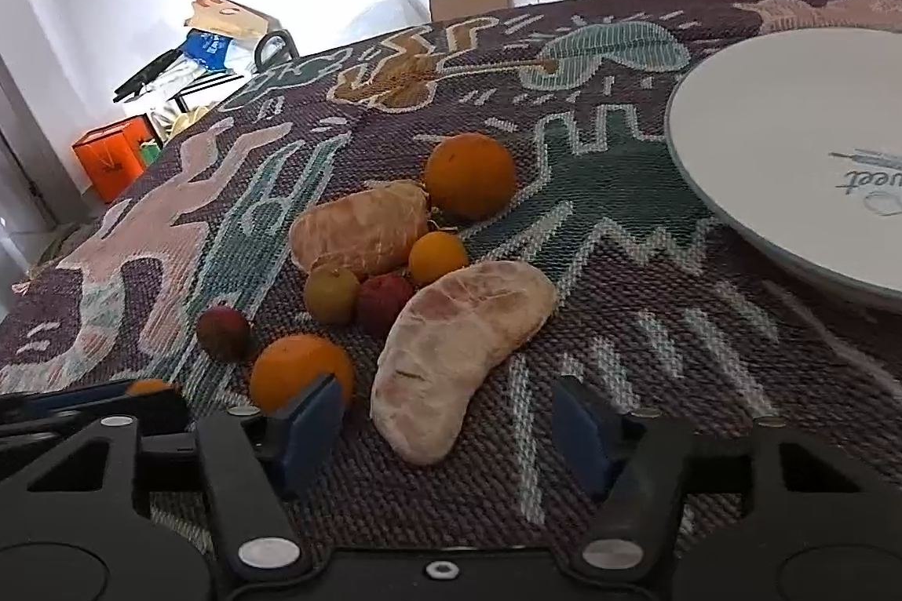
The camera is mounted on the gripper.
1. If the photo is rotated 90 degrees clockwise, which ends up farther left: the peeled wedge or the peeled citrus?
the peeled wedge
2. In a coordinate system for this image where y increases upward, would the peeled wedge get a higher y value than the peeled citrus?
no
